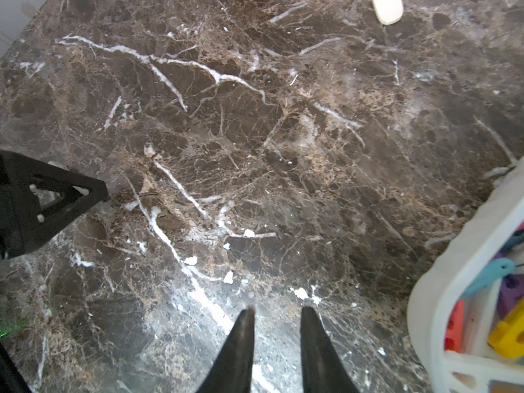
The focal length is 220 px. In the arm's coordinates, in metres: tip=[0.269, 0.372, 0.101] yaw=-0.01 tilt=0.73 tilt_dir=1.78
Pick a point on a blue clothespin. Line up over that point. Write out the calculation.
Blue clothespin: pixel (501, 266)
Going straight down, the gripper lands at: (297, 290)
Error right in the picture ≈ 0.130 m
Error up in the picture ≈ 0.019 m
Picture right, in the arm's axes = (cos(yaw), sin(yaw)) = (cos(-0.01), sin(-0.01)) = (1.000, -0.010)
Picture up, in the arm's axes = (-sin(yaw), cos(yaw)) = (0.010, 1.000)
Move = error right · picture right + error up · picture up = 0.130 · (1.000, -0.010) + 0.019 · (0.010, 1.000) = (0.130, 0.018) m
New position = tip + move = (0.269, 0.372) + (0.130, 0.018) = (0.399, 0.390) m
Length of the move = √(0.130² + 0.018²) = 0.131 m
Lined up already (within 0.02 m)? 0.131 ≥ 0.02, so no
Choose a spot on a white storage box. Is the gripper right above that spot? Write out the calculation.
White storage box: pixel (461, 373)
Going straight down, the gripper lands at: (297, 290)
Error right in the picture ≈ 0.097 m
Error up in the picture ≈ -0.036 m
Picture right, in the arm's axes = (cos(yaw), sin(yaw)) = (cos(-0.01), sin(-0.01)) = (1.000, -0.010)
Picture up, in the arm's axes = (-sin(yaw), cos(yaw)) = (0.010, 1.000)
Move = error right · picture right + error up · picture up = 0.097 · (1.000, -0.010) + (-0.036) · (0.010, 1.000) = (0.097, -0.037) m
New position = tip + move = (0.269, 0.372) + (0.097, -0.037) = (0.366, 0.335) m
Length of the move = √(0.097² + (-0.037)²) = 0.104 m
Lined up (within 0.02 m)? 0.104 ≥ 0.02, so no
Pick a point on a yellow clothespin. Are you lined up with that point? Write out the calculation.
Yellow clothespin: pixel (520, 336)
Going straight down, the gripper lands at: (297, 290)
Error right in the picture ≈ 0.133 m
Error up in the picture ≈ -0.018 m
Picture right, in the arm's axes = (cos(yaw), sin(yaw)) = (cos(-0.01), sin(-0.01)) = (1.000, -0.010)
Picture up, in the arm's axes = (-sin(yaw), cos(yaw)) = (0.010, 1.000)
Move = error right · picture right + error up · picture up = 0.133 · (1.000, -0.010) + (-0.018) · (0.010, 1.000) = (0.133, -0.019) m
New position = tip + move = (0.269, 0.372) + (0.133, -0.019) = (0.402, 0.353) m
Length of the move = √(0.133² + (-0.019)²) = 0.134 m
Lined up (within 0.02 m)? 0.134 ≥ 0.02, so no
